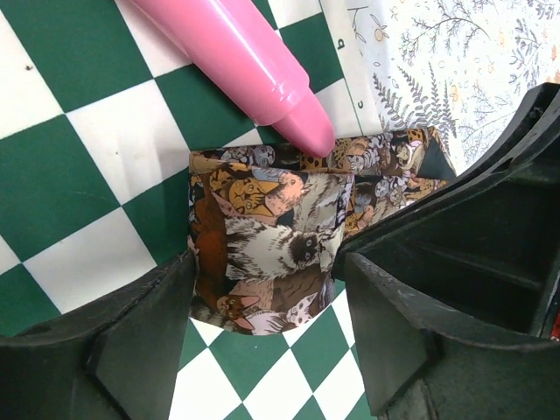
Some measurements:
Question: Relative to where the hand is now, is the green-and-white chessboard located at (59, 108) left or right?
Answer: left

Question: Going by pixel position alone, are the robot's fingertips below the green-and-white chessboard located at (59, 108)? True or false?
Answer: True

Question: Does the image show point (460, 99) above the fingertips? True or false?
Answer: True

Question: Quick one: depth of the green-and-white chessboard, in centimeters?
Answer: 13

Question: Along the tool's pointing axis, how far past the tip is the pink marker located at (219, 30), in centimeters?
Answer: 6

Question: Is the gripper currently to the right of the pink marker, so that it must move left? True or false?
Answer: True

